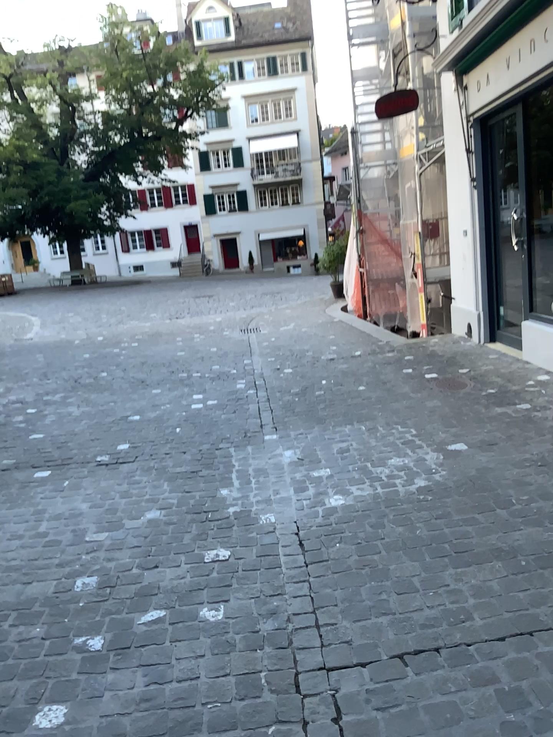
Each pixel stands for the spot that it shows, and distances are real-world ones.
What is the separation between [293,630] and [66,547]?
1327mm

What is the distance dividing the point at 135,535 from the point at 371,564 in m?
1.18

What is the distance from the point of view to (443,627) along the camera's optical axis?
206 centimetres

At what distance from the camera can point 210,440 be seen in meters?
4.37

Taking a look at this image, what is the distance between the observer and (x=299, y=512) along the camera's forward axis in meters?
3.10

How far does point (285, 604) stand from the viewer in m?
2.32

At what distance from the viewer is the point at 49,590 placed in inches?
101

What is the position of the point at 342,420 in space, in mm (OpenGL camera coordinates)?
(497, -442, -4512)

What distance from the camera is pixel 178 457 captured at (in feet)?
13.3

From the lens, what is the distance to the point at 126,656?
209 centimetres

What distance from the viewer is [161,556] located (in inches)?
109

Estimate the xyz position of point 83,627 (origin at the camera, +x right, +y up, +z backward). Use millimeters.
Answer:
(-710, -991, -2270)

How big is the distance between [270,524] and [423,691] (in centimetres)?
131

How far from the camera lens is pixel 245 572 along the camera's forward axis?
8.40 ft

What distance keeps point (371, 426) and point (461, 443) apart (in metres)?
0.74

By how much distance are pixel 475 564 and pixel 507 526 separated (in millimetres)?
338

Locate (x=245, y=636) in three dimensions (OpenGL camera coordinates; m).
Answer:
(-0.11, -0.97, -2.15)
